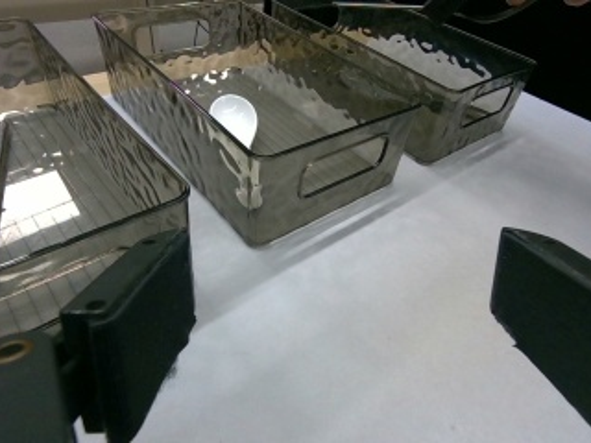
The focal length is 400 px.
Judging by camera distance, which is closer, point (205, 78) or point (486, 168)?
point (486, 168)

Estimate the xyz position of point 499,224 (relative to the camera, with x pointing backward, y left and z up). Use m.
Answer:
(-0.325, -0.170, -0.002)

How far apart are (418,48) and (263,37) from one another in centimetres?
20.6

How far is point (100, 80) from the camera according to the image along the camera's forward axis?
431mm

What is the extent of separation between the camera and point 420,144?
37.1 centimetres

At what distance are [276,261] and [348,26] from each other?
42.2 centimetres

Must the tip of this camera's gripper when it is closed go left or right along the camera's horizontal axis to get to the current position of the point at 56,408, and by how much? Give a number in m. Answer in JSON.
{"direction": "left", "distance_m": 0.044}

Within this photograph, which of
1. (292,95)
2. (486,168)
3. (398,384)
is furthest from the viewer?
(292,95)

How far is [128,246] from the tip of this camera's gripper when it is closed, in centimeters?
12.0

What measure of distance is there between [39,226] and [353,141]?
21.5cm

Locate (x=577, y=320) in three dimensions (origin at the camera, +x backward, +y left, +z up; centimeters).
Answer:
(-6.8, -5.0, -1.7)

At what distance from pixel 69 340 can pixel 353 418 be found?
170 millimetres

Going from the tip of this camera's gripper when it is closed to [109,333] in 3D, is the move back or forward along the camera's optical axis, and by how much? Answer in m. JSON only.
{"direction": "back", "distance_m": 0.049}

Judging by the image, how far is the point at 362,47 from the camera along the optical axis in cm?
37.7

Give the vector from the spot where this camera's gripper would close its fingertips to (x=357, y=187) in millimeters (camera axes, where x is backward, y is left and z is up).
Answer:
(-199, -34, 34)

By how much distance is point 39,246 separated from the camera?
257 millimetres

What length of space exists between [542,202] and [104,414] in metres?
0.39

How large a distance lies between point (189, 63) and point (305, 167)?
0.27 metres

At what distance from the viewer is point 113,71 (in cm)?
37.1

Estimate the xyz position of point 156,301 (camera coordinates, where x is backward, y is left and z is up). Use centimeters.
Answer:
(-7.8, 2.7, -1.6)

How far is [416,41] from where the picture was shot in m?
0.50

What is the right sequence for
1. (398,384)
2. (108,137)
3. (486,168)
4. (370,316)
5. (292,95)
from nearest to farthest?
(398,384)
(370,316)
(108,137)
(486,168)
(292,95)

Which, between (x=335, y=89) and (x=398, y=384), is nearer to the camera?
(x=398, y=384)

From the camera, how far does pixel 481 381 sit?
22.1cm

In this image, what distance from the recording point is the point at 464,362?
229mm

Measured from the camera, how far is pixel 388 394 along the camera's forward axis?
0.693 feet

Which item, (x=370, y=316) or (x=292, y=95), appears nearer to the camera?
(x=370, y=316)
